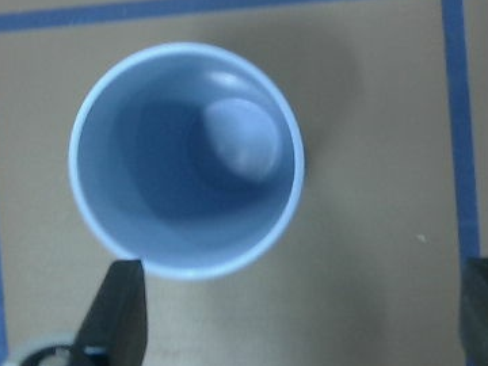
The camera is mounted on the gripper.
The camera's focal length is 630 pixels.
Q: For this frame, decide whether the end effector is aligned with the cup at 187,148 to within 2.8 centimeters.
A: no
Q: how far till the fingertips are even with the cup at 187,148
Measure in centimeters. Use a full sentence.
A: Ignoring sideways offset, the cup at 187,148 is ahead of the fingertips along the tool axis by 15.2 centimeters.
